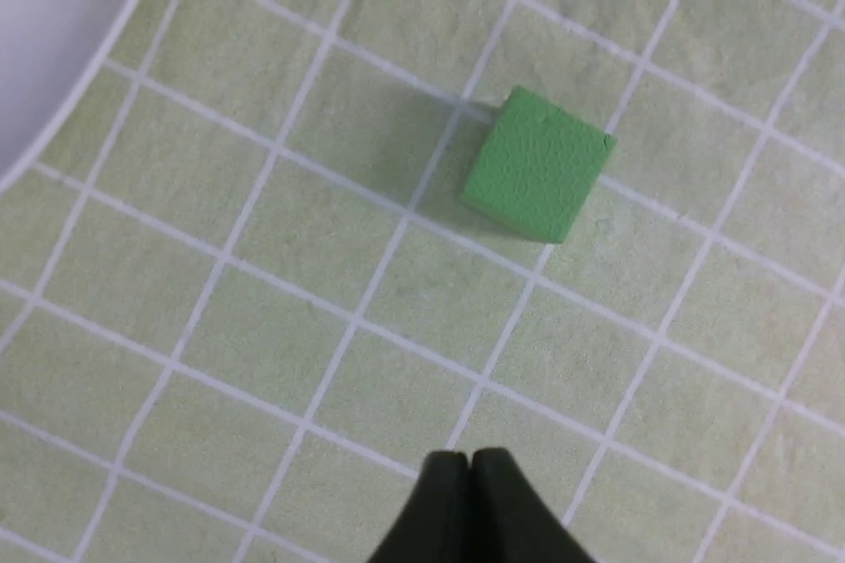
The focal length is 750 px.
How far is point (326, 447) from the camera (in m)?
0.263
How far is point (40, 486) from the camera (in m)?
0.259
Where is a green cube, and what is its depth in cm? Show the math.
Position in the image: (537, 164)
Opposite edges: (484, 140), (588, 196)
Apparent size = √((588 - 484)² + (196 - 140)²) = 118 px
Actual size ≈ 3.5 cm
Distance from the camera = focal length × actual size / apparent size = 750 × 3.5 / 118 = 22.2 cm
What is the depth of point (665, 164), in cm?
26.2
